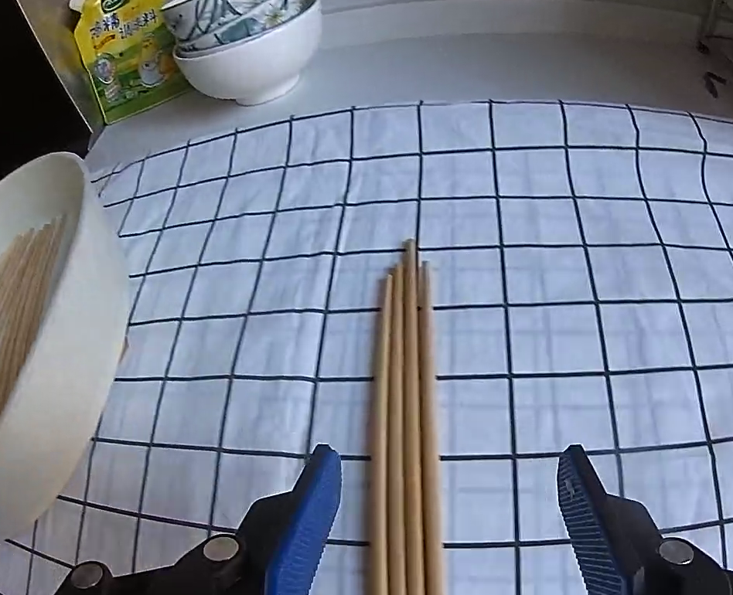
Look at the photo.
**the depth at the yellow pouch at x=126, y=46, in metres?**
about 0.420 metres

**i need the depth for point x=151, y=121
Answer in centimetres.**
about 44.9 centimetres

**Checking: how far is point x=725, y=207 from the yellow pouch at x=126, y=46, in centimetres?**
about 56.9 centimetres

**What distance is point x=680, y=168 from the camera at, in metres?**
about 0.249 metres

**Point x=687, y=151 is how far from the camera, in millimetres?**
about 242 millimetres

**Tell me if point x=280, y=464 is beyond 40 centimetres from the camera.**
no

